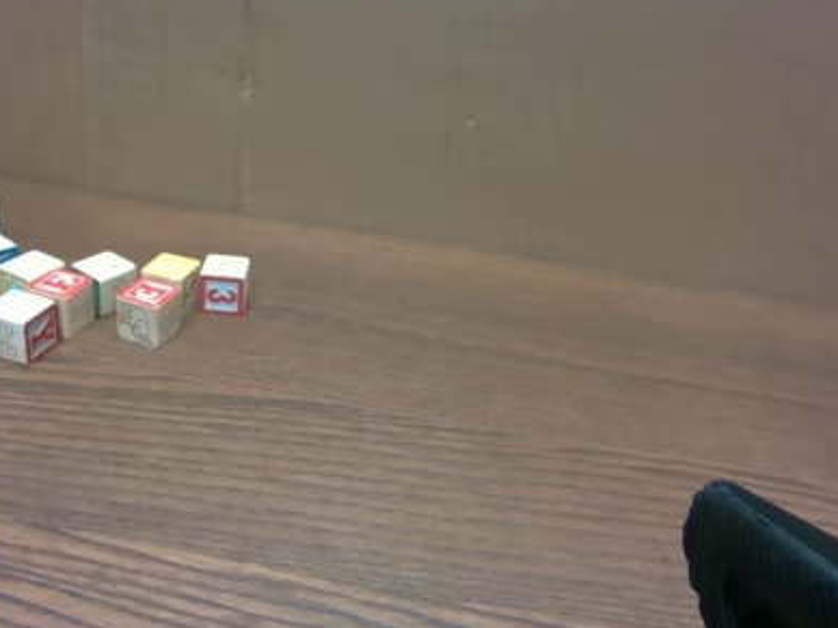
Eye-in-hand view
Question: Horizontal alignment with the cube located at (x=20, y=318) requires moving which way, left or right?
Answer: Hmm, left.

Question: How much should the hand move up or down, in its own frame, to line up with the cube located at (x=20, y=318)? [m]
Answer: It's 0.125m down in the gripper's frame.

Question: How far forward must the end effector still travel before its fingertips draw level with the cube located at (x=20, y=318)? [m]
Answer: 0.274m in the pointing direction.

